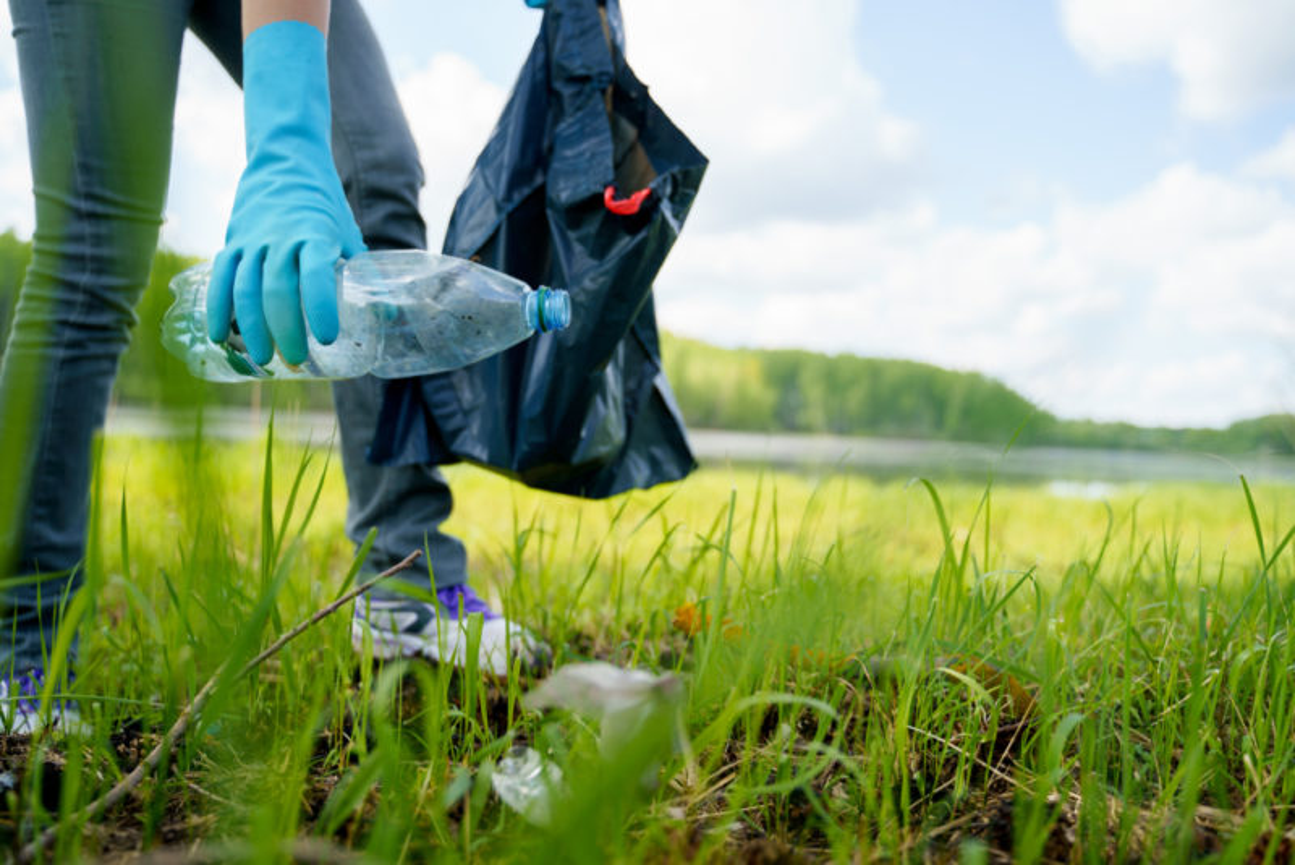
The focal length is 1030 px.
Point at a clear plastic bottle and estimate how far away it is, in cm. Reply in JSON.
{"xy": [382, 321], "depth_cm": 82.9}
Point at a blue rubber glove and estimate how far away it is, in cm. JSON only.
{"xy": [282, 203], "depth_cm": 70.8}
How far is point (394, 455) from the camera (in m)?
0.861
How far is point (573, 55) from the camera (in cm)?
82.7
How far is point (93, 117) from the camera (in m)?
0.689
